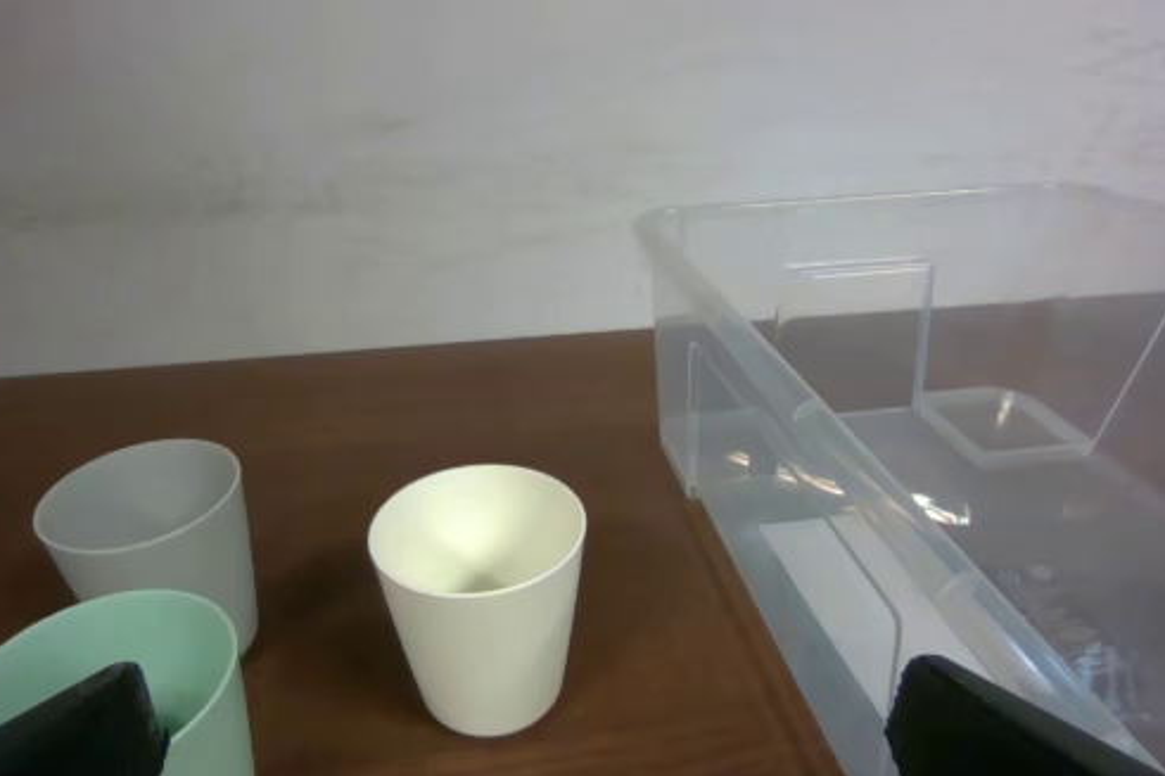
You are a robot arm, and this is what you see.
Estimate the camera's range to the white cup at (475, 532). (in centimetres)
The camera is 31.4 centimetres from the white cup at (475, 532).
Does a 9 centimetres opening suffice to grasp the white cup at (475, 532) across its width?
Yes.
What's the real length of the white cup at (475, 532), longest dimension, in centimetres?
Around 10.2 centimetres, longest side.
